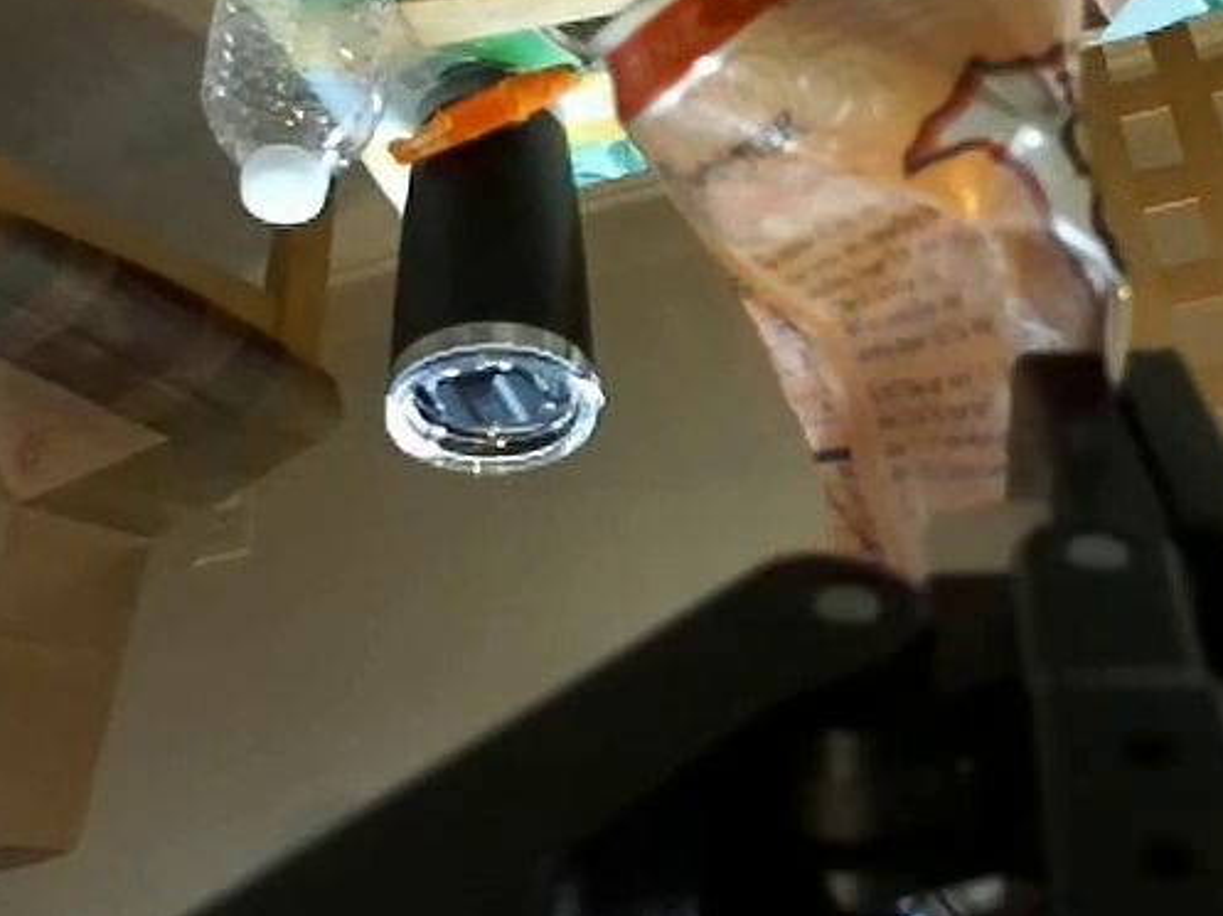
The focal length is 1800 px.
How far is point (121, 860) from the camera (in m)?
1.81
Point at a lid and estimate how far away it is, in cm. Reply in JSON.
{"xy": [279, 173], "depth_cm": 63.6}
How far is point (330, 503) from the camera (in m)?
1.96
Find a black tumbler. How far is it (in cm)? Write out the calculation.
Position in the image: (498, 382)
Endpoints: (461, 146), (502, 471)
Span in pixels = √((502 − 461)² + (471 − 146)²) = 328 px
True span ≈ 15.0 cm
Depth = focal length × true span / span in pixels = 1800 × 15.0 / 328 = 82.3 cm
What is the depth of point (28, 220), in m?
1.45
